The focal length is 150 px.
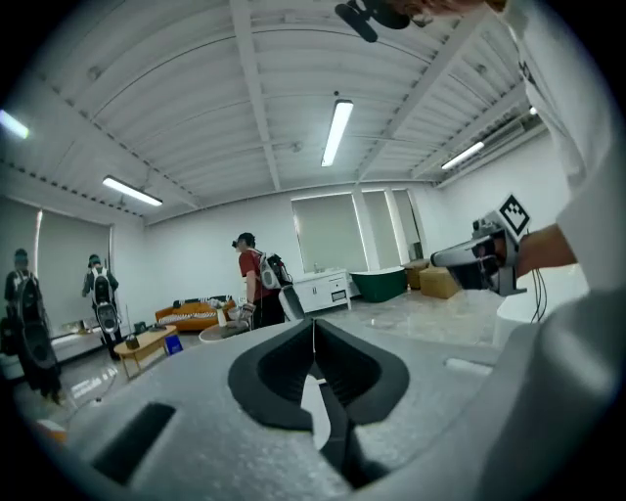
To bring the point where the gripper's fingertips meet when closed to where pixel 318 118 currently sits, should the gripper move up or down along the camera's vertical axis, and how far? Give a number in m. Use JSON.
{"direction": "up", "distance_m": 1.772}

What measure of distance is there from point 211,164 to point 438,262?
115.20 inches

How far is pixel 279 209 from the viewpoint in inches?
129.78

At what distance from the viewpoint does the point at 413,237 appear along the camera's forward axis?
3777mm

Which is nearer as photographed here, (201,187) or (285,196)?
(201,187)

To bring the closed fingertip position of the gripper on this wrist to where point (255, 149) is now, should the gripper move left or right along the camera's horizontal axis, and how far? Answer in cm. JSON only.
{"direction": "left", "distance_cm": 87.4}

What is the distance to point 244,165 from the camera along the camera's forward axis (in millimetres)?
2271

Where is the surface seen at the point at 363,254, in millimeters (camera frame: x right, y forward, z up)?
(1246, 3483, -202)

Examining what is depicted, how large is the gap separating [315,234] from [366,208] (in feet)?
4.82

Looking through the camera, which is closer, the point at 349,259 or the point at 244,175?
the point at 244,175

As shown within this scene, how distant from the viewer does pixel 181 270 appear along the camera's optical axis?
283.3 cm

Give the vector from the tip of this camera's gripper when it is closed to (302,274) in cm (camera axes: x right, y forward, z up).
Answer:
(-21.3, 310.2, -56.0)

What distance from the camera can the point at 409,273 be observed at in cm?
279.5

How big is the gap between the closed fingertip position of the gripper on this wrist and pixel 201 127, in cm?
233.3

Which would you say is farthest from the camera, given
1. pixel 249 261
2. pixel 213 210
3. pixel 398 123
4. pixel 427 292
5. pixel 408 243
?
pixel 408 243

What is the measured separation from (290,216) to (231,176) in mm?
1505

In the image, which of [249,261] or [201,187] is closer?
[249,261]

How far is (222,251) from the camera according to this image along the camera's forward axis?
118.96 inches

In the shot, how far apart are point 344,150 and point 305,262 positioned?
95.18 inches

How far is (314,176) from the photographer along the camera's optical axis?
3183mm

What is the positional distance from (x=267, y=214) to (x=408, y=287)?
3446 millimetres

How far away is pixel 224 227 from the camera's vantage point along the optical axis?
3081 millimetres

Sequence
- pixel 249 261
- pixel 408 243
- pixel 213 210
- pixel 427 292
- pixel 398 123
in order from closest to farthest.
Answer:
1. pixel 249 261
2. pixel 398 123
3. pixel 427 292
4. pixel 213 210
5. pixel 408 243

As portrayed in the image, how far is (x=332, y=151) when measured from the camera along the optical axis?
193.3 centimetres

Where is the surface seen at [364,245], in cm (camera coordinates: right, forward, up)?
(127.3, 349.3, 3.6)

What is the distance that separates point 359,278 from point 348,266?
2.022 feet

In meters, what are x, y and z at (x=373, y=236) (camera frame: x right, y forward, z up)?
(1.511, 3.505, 0.255)
